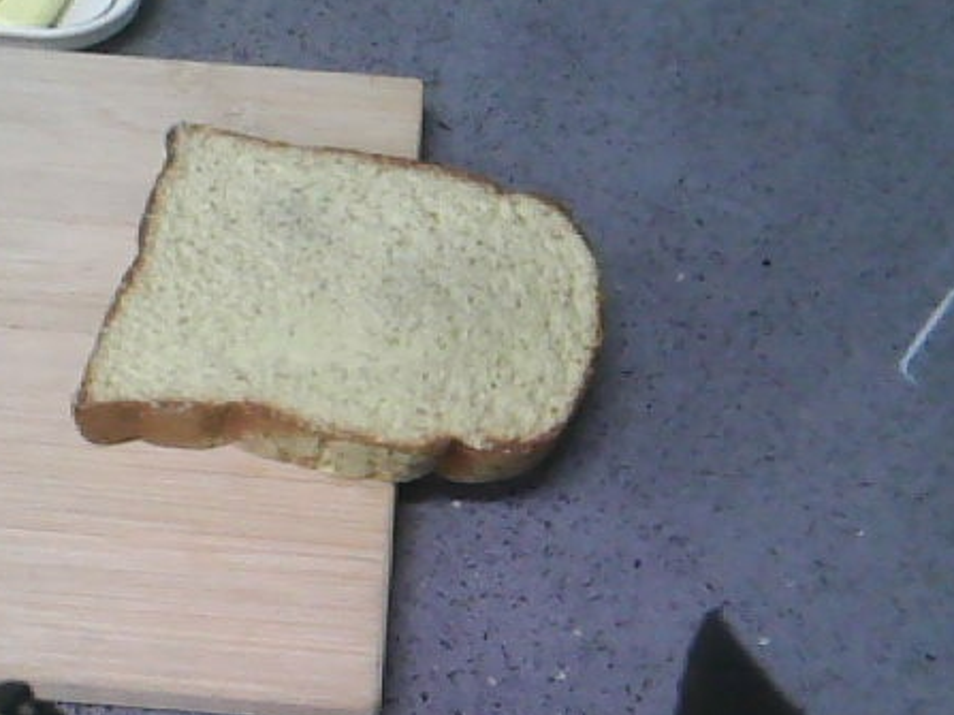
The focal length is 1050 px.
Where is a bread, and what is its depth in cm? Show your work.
Location: (336, 310)
Opposite edges: (124, 279), (593, 359)
Apparent size = √((593 − 124)² + (359 − 279)²) = 476 px
Physical size ≈ 13.8 cm
Depth = focal length × physical size ÷ apparent size = 1050 × 13.8 ÷ 476 = 30.4 cm
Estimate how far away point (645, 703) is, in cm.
28.0
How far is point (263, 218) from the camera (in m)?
0.323
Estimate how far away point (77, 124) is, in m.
0.367
